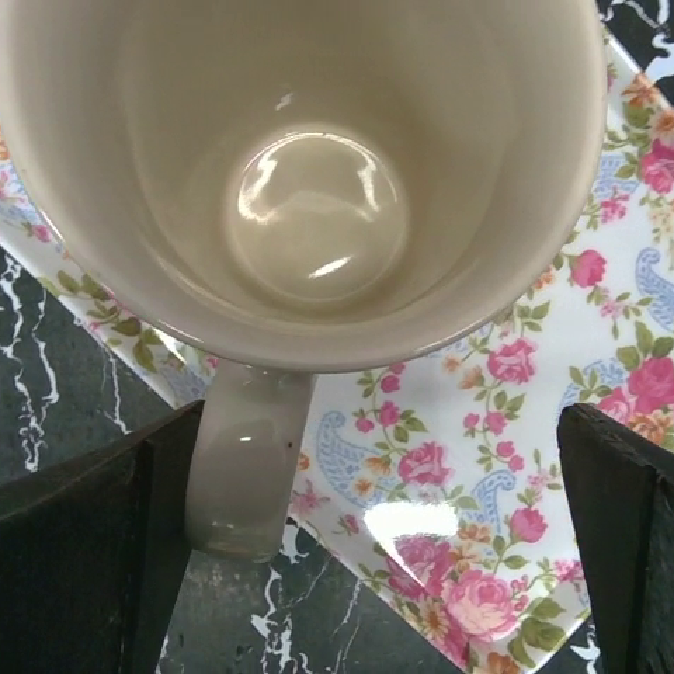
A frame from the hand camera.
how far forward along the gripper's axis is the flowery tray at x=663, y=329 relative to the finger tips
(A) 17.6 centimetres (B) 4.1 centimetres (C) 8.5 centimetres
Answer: C
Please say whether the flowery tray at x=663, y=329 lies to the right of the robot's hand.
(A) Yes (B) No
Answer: A
